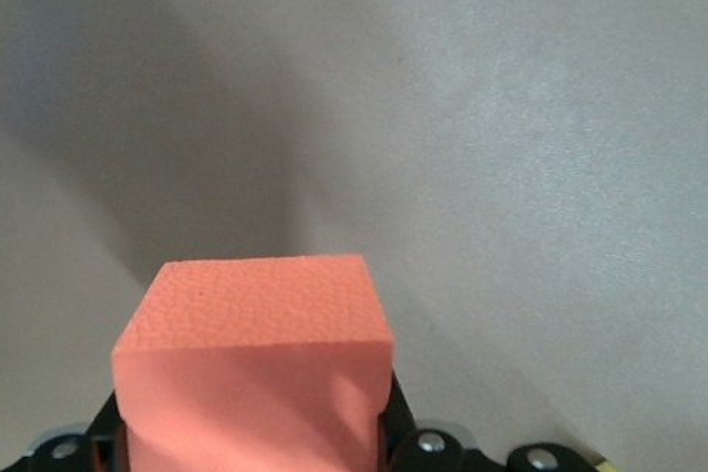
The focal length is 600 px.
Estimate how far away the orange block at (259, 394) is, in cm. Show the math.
True size ~ 5.9 cm
Opposite edges: (117, 394), (388, 394)
Size in the image = 388 - 117 = 271 px
Distance = focal length * true size / size in the image = 600 * 5.9 / 271 = 13.1 cm
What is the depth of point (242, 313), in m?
0.140
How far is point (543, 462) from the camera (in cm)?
10.4
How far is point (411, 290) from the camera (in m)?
0.239
